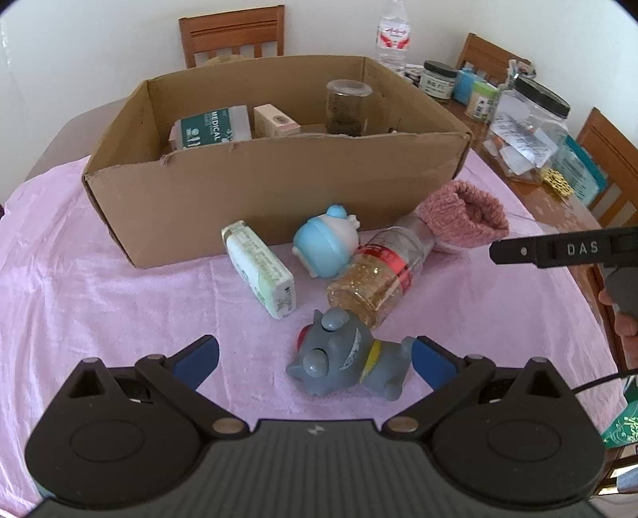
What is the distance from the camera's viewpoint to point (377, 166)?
197mm

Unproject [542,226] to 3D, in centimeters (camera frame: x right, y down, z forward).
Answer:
(28.9, -5.3, 29.5)

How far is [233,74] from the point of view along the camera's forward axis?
290 mm

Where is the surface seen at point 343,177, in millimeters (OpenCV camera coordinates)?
(19, -62, 197)

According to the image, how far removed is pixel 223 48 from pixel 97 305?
1023mm

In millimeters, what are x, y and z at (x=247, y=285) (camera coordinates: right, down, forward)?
(-53, 13, 223)

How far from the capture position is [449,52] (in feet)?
3.423

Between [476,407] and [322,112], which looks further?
[322,112]

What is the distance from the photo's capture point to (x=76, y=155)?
1.147ft

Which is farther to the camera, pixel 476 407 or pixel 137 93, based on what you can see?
pixel 137 93

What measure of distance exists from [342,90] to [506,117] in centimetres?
27.6

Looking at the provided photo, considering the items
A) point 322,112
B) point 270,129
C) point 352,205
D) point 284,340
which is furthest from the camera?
point 322,112

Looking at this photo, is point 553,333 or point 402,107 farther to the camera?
point 402,107

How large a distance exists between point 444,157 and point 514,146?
0.819 feet

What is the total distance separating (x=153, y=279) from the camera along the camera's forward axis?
220mm

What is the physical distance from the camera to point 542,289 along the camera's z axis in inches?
9.21

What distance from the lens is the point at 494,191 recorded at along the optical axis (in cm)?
32.0

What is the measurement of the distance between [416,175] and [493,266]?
121 mm

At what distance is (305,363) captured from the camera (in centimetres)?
16.4

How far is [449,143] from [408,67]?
0.578 metres

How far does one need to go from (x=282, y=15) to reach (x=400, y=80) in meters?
0.905

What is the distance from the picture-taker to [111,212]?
0.558 ft

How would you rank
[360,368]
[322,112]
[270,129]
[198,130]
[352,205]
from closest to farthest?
[360,368] → [352,205] → [198,130] → [270,129] → [322,112]
